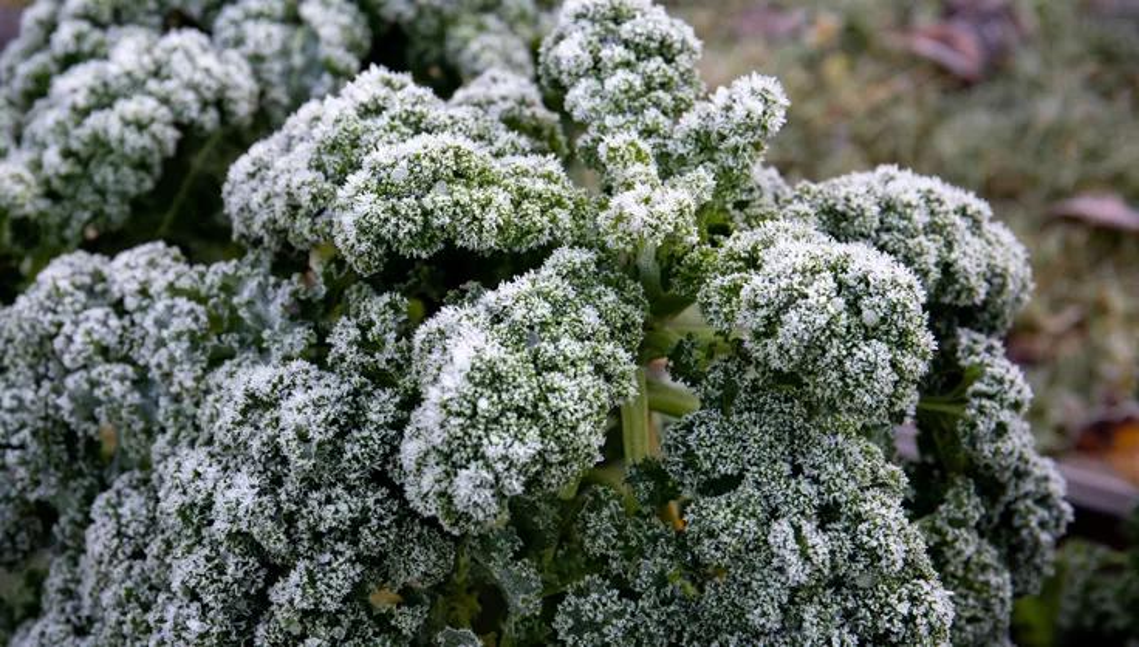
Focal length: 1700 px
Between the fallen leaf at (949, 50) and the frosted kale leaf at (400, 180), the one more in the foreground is the frosted kale leaf.
